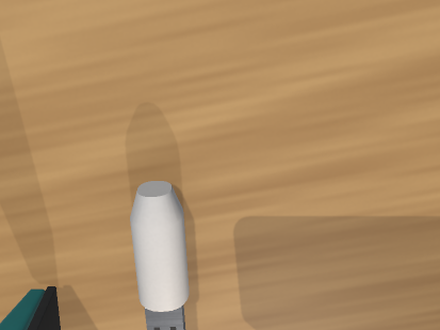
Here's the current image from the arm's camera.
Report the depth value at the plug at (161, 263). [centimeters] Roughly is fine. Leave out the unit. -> 11
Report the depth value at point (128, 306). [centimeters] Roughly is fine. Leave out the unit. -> 13
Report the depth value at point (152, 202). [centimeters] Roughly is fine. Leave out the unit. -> 11
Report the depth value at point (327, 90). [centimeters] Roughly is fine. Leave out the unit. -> 11
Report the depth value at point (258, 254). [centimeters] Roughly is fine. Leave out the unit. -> 12
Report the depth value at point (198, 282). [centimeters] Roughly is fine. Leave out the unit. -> 13
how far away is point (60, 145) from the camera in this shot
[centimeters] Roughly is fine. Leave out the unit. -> 11
